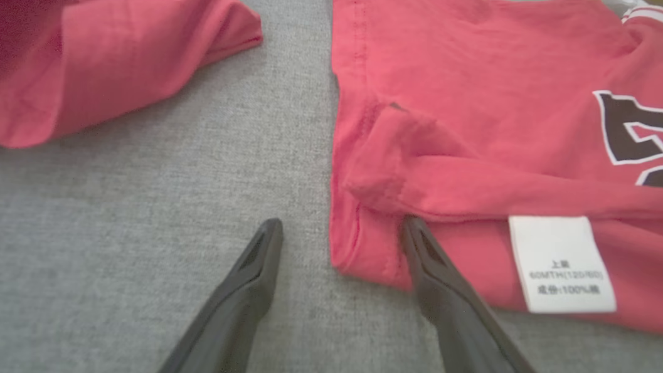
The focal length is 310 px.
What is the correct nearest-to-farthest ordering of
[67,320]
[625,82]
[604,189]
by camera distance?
[67,320]
[604,189]
[625,82]

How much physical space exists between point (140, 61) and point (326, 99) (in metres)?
0.07

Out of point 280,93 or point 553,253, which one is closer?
point 553,253

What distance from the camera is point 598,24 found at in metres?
0.20

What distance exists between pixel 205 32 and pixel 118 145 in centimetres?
5.6

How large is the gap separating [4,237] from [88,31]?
0.225 feet

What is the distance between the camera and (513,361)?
2.21 inches

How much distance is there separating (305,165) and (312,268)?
0.131 ft

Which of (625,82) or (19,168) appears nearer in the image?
(19,168)

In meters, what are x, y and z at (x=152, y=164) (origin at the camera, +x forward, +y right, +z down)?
(0.110, -0.064, -0.008)

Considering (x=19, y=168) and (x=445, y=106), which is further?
(x=445, y=106)

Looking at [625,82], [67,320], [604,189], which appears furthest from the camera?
[625,82]

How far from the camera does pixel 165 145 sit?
11.5 cm

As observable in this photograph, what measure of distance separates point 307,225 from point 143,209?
0.179 ft

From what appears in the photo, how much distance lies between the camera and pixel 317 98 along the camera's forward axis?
0.14 m

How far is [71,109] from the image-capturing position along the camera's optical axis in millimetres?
91

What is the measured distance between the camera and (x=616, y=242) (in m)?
0.10

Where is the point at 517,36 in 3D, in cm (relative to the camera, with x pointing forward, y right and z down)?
(19.1, 11.7, -9.5)

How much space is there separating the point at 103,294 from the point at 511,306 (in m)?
0.13

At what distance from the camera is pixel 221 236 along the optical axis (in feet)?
0.33

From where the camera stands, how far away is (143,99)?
10.9 centimetres

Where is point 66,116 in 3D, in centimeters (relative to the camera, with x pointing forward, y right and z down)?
(9.1, -7.8, -2.1)

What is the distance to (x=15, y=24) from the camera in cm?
10.3
